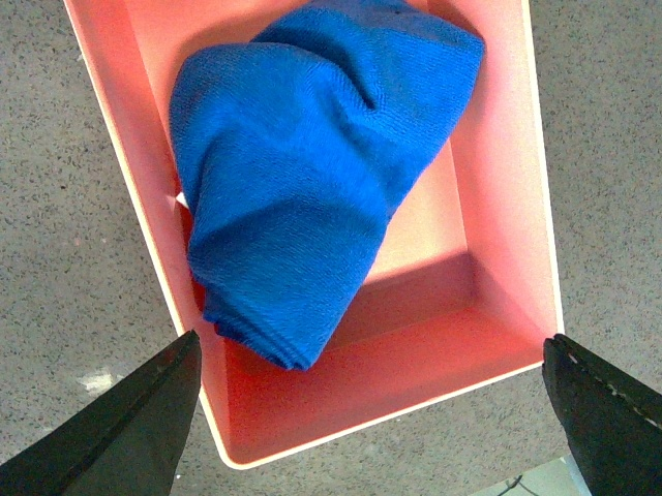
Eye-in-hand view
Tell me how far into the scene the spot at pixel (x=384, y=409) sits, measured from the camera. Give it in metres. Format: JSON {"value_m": 0.267}
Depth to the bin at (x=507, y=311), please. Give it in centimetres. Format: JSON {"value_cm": 32.1}
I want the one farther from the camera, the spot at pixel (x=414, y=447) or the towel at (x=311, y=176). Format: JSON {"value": "spot at pixel (x=414, y=447)"}
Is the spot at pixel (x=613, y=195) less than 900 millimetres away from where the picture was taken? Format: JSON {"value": true}
